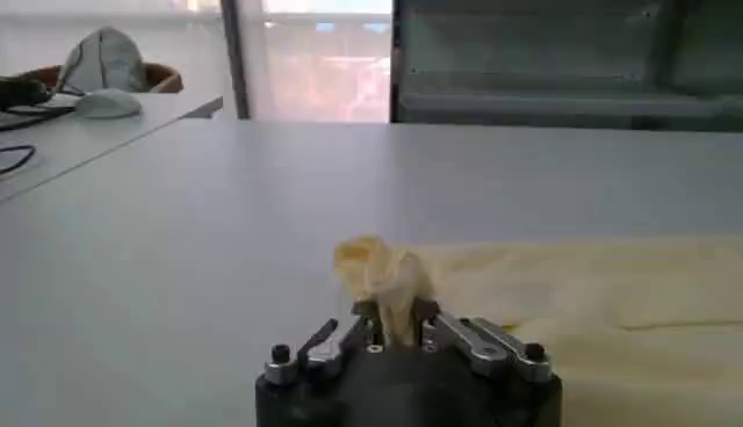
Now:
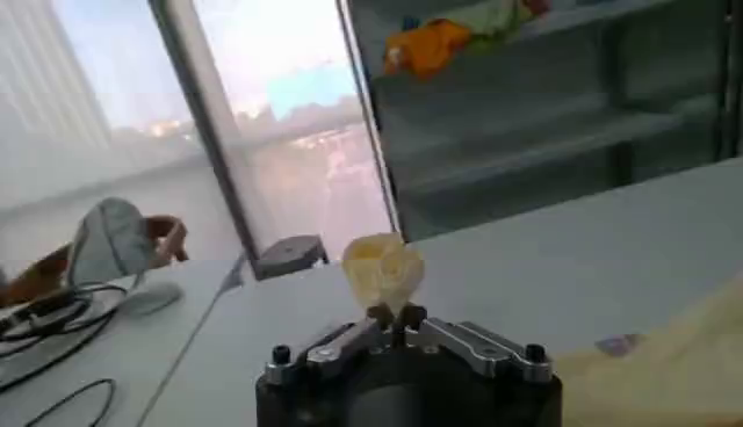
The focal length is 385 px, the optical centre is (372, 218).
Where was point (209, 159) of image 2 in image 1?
[223, 22]
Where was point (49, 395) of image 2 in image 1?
out of view
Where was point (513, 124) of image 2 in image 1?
[546, 62]
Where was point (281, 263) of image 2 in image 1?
hidden
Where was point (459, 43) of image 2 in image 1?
out of view
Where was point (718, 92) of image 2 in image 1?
out of view
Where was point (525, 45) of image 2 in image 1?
out of view
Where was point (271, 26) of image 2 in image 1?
out of view
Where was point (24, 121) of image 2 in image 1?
out of view
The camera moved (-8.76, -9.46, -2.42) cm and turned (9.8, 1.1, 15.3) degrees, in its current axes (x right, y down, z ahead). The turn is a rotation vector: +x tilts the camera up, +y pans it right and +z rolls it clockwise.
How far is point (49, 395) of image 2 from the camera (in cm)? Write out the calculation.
Same point in image 1: out of view, so can't triangulate
Depth ≈ 49.0 cm
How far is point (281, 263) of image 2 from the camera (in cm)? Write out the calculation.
Same point in image 1: hidden, so can't triangulate
Depth ≈ 147.1 cm
